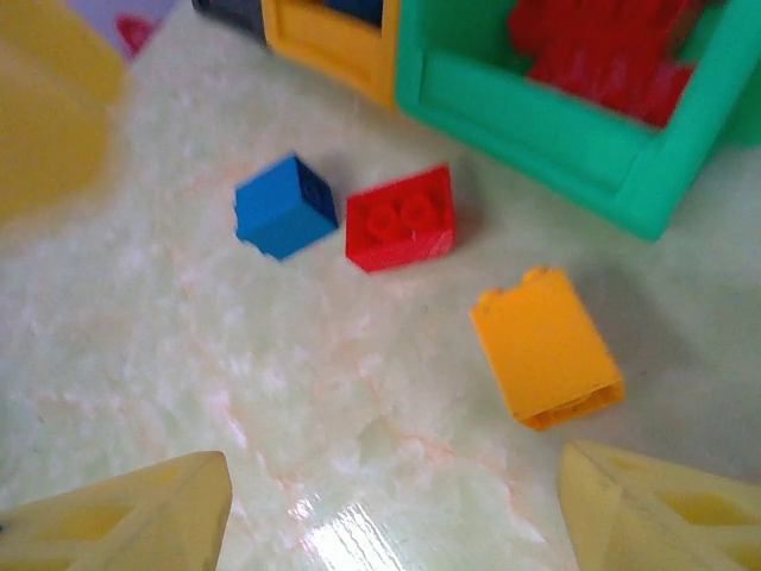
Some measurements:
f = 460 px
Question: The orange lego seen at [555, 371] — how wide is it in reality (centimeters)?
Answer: 3.1 centimeters.

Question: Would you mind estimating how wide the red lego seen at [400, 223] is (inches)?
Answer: 1.8 inches.

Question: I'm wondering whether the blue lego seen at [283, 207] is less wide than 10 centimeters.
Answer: Yep.

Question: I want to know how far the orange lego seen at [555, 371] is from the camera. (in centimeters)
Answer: 13.1 centimeters.

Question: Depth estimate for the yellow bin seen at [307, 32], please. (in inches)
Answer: 9.4 inches.

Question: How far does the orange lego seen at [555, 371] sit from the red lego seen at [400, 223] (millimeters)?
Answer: 89 millimeters.

